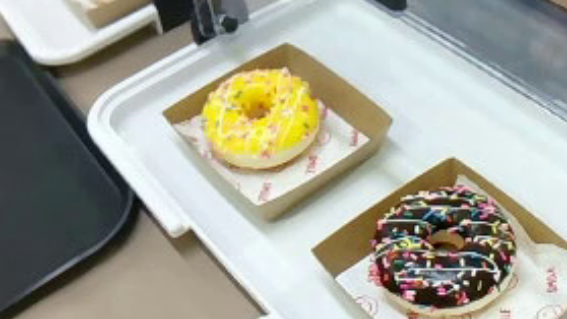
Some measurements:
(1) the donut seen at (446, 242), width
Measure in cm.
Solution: 9.1 cm
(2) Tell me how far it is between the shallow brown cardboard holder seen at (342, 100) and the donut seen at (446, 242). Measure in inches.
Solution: 7.1 in
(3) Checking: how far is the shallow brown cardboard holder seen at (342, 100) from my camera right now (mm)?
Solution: 596 mm
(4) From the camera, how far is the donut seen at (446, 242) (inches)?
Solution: 18.1 in
